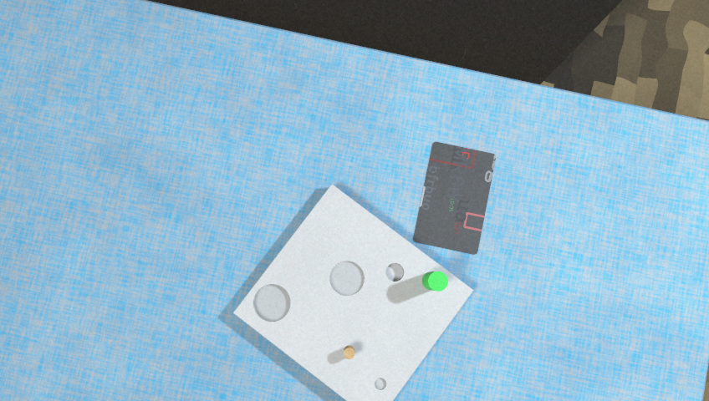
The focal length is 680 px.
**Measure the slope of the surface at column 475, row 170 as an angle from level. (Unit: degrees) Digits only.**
0

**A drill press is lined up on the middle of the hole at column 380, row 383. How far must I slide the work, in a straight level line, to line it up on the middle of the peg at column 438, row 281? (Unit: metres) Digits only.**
0.089

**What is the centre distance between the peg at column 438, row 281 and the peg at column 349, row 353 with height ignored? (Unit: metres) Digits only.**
0.084

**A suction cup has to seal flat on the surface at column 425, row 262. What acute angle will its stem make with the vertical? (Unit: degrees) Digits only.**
0

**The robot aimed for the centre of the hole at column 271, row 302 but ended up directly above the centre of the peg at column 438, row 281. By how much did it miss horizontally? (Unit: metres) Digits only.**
0.126

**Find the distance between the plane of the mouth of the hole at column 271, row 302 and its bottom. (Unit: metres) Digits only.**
0.006

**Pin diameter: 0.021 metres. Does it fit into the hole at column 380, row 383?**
no

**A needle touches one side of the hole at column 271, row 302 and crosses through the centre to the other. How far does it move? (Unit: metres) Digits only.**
0.029

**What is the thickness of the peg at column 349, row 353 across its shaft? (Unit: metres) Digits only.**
0.009

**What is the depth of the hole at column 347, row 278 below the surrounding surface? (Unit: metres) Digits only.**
0.004

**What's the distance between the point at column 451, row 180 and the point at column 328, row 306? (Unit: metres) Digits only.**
0.145

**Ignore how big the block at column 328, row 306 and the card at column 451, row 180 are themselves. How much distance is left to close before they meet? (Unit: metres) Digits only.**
0.005

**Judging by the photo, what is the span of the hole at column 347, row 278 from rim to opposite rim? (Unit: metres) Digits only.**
0.027

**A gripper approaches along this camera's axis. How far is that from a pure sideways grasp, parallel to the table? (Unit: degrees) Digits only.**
84

